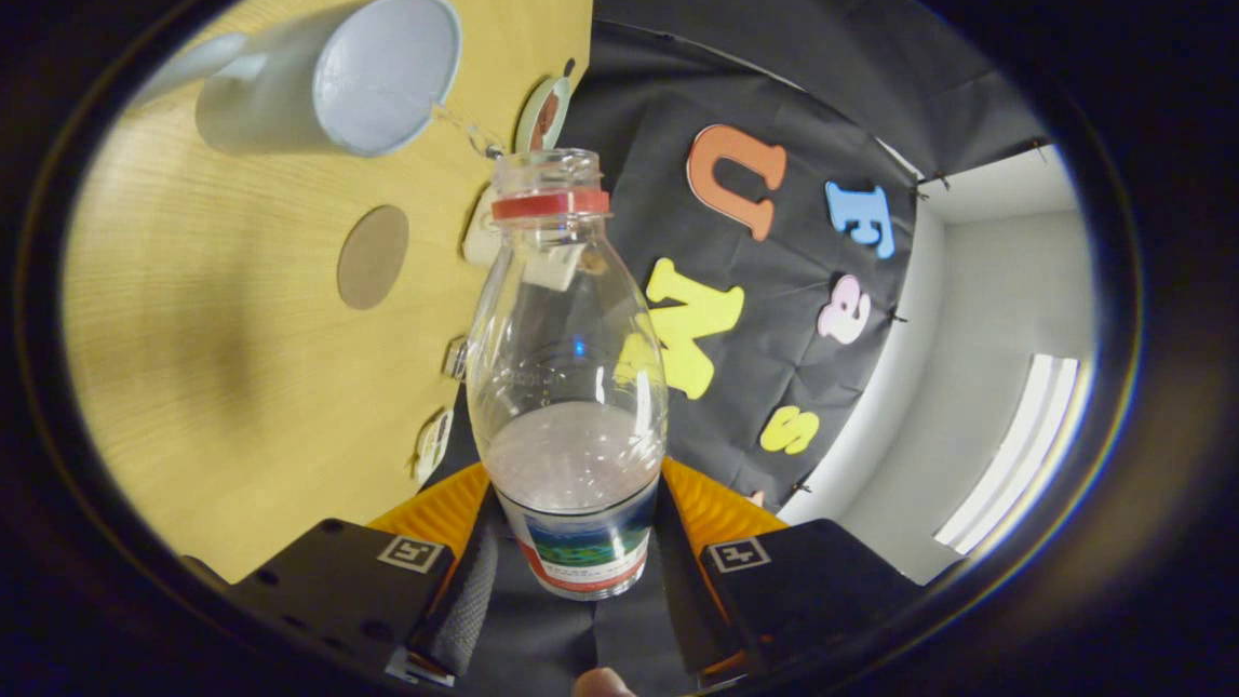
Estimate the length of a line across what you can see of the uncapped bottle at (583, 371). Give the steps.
Physical size ~ 5.7 cm
Edge pixels: (465, 395), (661, 356)
Apparent size = sqrt((661 - 465)**2 + (395 - 356)**2) = 200 px
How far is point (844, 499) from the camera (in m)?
1.328
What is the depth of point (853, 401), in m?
1.054
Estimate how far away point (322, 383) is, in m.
0.285
